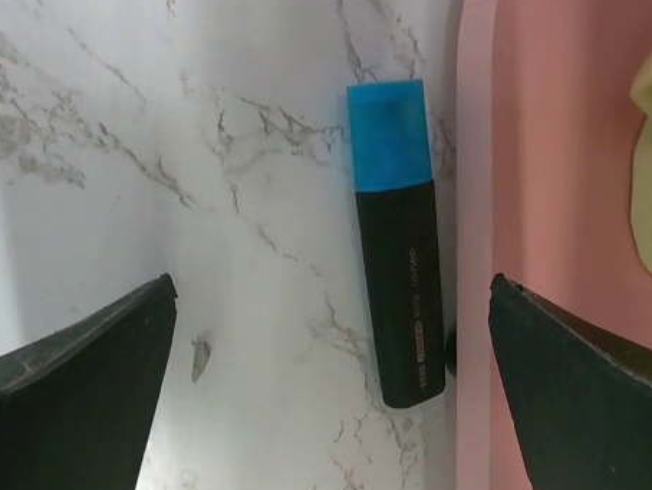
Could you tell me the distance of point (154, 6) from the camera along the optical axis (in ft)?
0.48

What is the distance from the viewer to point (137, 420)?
12.4 centimetres

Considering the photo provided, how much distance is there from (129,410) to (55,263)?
46 mm

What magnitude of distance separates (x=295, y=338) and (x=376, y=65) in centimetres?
9.1

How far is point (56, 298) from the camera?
143 mm

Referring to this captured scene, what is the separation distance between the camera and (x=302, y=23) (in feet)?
0.55

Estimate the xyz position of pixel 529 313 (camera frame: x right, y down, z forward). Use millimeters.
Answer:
(43, 14, 118)

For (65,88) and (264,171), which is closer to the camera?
(65,88)

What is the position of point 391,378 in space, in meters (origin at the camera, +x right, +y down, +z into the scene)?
(0.022, 0.044, 0.186)

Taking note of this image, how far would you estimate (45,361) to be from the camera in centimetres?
9.3

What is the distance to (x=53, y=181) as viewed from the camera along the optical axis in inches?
5.49

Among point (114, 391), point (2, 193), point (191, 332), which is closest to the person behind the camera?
point (114, 391)

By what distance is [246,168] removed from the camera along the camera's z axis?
163 mm

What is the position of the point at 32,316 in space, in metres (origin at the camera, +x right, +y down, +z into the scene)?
(-0.073, 0.018, 0.141)

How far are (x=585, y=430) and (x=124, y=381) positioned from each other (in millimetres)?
88

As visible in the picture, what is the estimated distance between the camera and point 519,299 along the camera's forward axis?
12.5cm

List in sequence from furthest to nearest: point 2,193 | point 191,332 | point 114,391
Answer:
point 191,332
point 2,193
point 114,391

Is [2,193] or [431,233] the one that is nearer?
[2,193]

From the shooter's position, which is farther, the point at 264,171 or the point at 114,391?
the point at 264,171

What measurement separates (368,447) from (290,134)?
10.9 cm

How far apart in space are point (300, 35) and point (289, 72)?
0.040ft

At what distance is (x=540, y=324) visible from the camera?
111 mm
